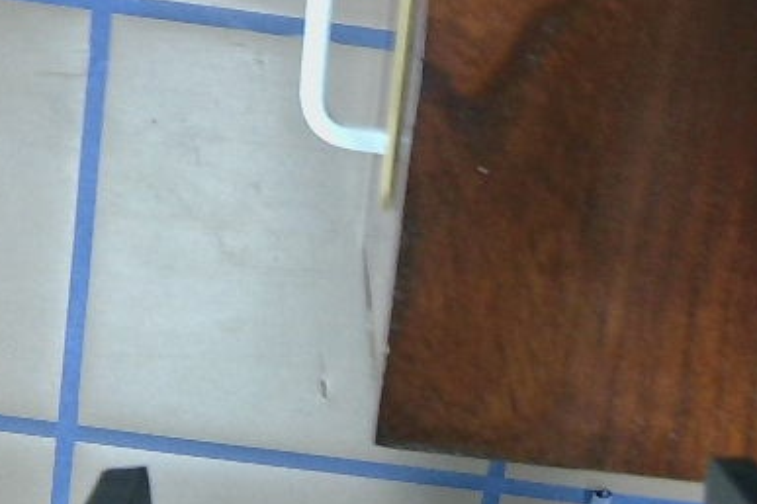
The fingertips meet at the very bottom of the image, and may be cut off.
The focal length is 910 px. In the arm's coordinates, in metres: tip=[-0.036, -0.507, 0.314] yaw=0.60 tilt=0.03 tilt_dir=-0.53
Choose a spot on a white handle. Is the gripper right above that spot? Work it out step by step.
White handle: pixel (366, 139)
Where the gripper would land: (390, 298)
Gap right in the picture: about -0.006 m
Gap up in the picture: about 0.041 m
Picture right, in the arm's axes = (cos(yaw), sin(yaw)) = (cos(0.60), sin(0.60)) = (0.825, 0.565)
Picture up, in the arm's axes = (-sin(yaw), cos(yaw)) = (-0.565, 0.825)
Move = gap right * picture right + gap up * picture up = -0.006 * (0.825, 0.565) + 0.041 * (-0.565, 0.825) = (-0.028, 0.030) m
New position = tip + move = (-0.036, -0.507) + (-0.028, 0.030) = (-0.064, -0.477) m
Distance to move = sqrt((-0.028)^2 + 0.030^2) = 0.041 m
Lined up (within 0.02 m)? 0.041 >= 0.02, so no
